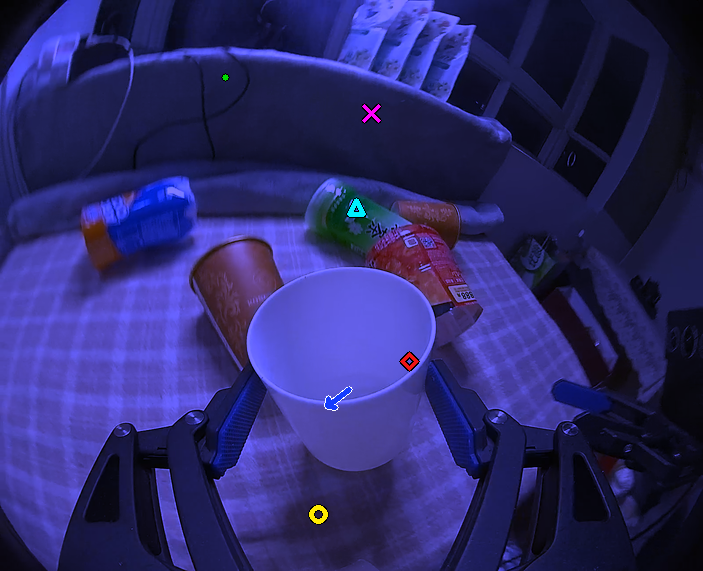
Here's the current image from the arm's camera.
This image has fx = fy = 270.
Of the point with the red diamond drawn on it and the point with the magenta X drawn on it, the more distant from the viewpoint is the point with the magenta X drawn on it.
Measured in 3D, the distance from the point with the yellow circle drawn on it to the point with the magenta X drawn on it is 0.422 m.
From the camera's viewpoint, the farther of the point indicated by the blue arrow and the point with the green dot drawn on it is the point with the green dot drawn on it.
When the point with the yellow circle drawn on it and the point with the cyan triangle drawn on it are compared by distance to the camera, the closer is the point with the yellow circle drawn on it.
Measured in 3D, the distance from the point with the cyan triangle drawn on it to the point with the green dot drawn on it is 0.223 m.
